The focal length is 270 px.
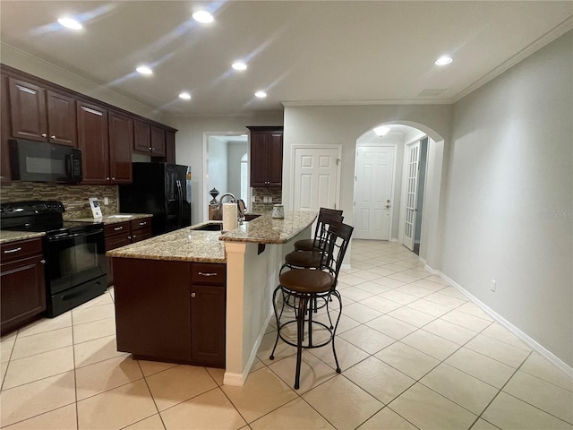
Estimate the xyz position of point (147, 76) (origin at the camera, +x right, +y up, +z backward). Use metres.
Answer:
(-1.75, 1.74, -3.46)

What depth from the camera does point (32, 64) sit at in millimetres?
2977

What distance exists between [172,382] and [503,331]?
303 centimetres

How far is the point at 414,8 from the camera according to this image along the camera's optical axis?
1998 millimetres

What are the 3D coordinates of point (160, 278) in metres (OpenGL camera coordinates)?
(-0.90, -0.45, -1.96)

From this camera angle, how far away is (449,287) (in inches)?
153

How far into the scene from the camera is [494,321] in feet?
9.55

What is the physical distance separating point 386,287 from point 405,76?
2.69 m

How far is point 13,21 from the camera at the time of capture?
228cm

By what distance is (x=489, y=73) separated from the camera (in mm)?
3080

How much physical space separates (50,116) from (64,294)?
6.19 feet

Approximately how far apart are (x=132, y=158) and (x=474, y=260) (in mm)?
5195

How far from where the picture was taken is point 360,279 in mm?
4098

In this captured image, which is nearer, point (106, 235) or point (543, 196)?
point (543, 196)

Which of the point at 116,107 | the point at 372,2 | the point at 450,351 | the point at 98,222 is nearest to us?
the point at 372,2

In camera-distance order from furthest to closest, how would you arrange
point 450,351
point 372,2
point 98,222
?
point 98,222 > point 450,351 > point 372,2

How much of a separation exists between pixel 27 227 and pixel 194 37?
8.40 ft

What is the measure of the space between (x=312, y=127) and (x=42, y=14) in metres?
3.24

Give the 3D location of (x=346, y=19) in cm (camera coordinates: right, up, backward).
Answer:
(47, 154, -216)

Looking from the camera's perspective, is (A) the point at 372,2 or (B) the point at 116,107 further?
(B) the point at 116,107

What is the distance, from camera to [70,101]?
10.4 ft

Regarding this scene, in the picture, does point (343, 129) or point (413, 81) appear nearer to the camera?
point (413, 81)

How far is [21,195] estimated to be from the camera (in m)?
2.97
